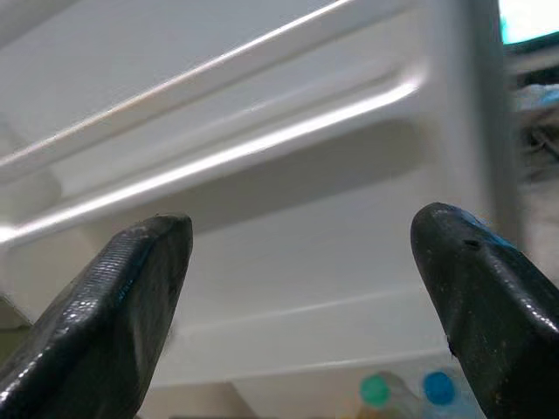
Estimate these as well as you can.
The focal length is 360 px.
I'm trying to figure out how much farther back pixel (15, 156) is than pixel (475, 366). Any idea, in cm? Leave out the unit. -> 17.1
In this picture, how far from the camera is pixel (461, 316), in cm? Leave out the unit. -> 7.7
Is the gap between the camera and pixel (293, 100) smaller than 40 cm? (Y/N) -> Y
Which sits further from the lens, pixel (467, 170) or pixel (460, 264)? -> pixel (467, 170)
